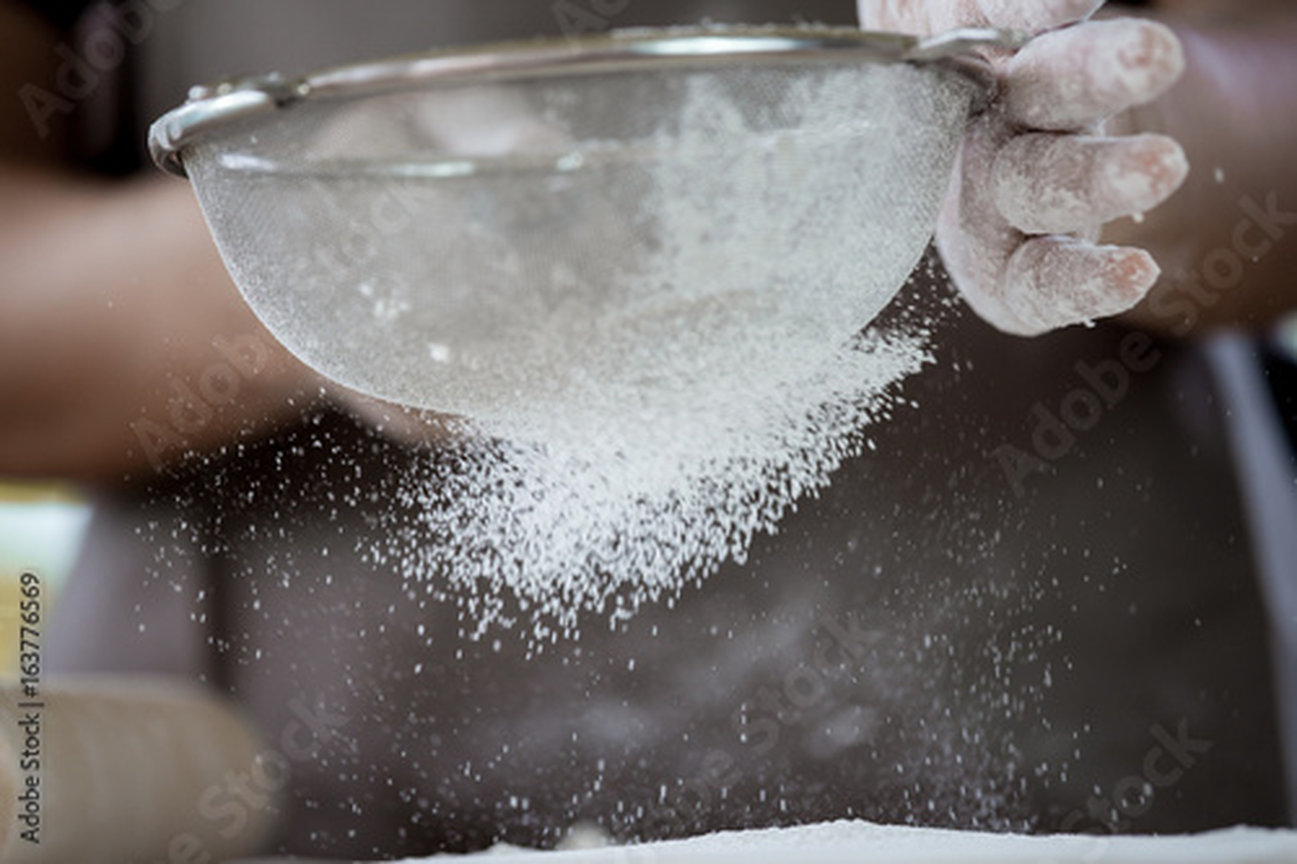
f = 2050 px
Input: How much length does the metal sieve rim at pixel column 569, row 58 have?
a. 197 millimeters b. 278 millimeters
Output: a. 197 millimeters
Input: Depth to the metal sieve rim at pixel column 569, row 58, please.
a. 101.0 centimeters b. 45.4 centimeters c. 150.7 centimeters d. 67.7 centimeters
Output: b. 45.4 centimeters
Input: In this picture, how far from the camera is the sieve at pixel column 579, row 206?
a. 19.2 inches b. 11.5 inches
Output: a. 19.2 inches
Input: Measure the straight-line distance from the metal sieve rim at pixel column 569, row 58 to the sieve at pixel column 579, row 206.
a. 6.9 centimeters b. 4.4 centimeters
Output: b. 4.4 centimeters
